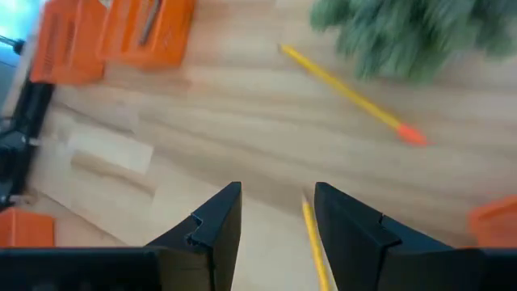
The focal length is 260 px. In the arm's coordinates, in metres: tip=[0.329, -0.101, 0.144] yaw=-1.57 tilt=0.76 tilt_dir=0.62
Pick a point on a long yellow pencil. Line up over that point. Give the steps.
Long yellow pencil: pixel (409, 134)
Going straight down, the gripper lands at: (347, 201)
Gap right in the picture ≈ 0.056 m
Gap up in the picture ≈ 0.053 m
Picture right, in the arm's axes = (cos(yaw), sin(yaw)) = (cos(-1.57), sin(-1.57)) = (0.001, -1.000)
Picture up, in the arm's axes = (-sin(yaw), cos(yaw)) = (1.000, 0.001)
Move = gap right * picture right + gap up * picture up = 0.056 * (0.001, -1.000) + 0.053 * (1.000, 0.001) = (0.053, -0.056) m
Target = tip + move = (0.329, -0.101) + (0.053, -0.056) = (0.382, -0.157) m
Distance to move = sqrt(0.053^2 + (-0.056)^2) = 0.077 m
Already lined up (within 0.02 m)? 0.077 >= 0.02, so no
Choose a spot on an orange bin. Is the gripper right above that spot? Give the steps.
Orange bin: pixel (146, 28)
Going straight down, the gripper lands at: (347, 201)
Gap right in the picture ≈ -0.269 m
Gap up in the picture ≈ 0.259 m
Picture right, in the arm's axes = (cos(yaw), sin(yaw)) = (cos(-1.57), sin(-1.57)) = (0.001, -1.000)
Picture up, in the arm's axes = (-sin(yaw), cos(yaw)) = (1.000, 0.001)
Move = gap right * picture right + gap up * picture up = -0.269 * (0.001, -1.000) + 0.259 * (1.000, 0.001) = (0.259, 0.269) m
Target = tip + move = (0.329, -0.101) + (0.259, 0.269) = (0.588, 0.168) m
Distance to move = sqrt(0.259^2 + 0.269^2) = 0.373 m
Lined up (within 0.02 m)? 0.373 >= 0.02, so no
